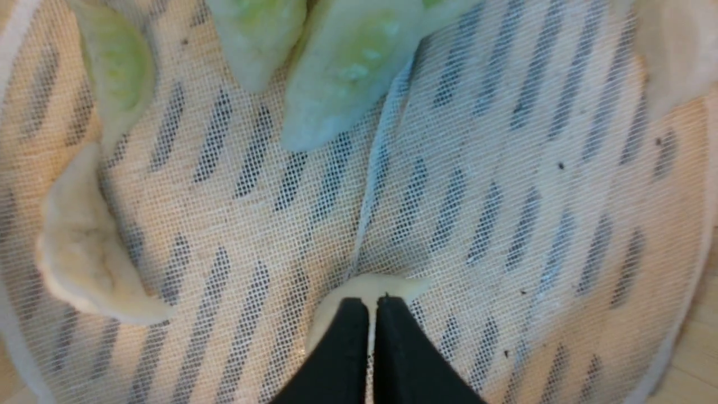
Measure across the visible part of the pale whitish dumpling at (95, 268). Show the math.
Actual size ≈ 4.7 cm
Edge pixels: (56, 179), (119, 321)
Apparent size = √((119 - 56)² + (321 - 179)²) = 155 px
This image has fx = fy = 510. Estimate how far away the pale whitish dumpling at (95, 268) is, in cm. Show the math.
Distance = focal length · actual size / apparent size = 510 · 4.7 / 155 = 15.5 cm
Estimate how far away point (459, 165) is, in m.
0.177
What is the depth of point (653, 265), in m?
0.186
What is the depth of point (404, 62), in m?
0.159
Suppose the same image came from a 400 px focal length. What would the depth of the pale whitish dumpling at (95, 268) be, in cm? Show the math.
Distance = focal length · actual size / apparent size = 400 · 4.7 / 155 = 12.1 cm
